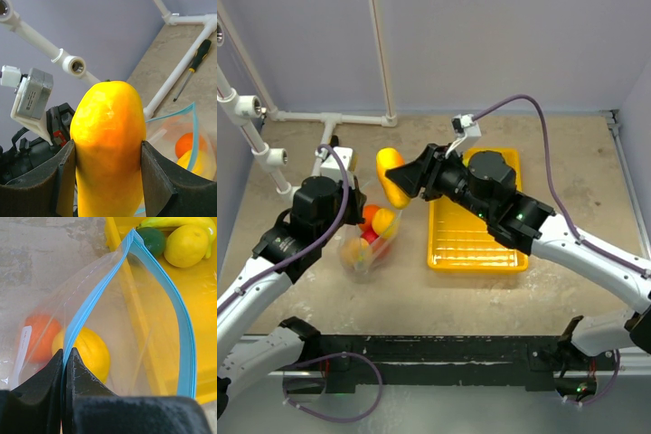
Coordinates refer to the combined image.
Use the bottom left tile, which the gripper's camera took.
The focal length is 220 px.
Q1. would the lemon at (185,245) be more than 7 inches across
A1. no

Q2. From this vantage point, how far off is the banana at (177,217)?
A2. approx. 16.0 inches

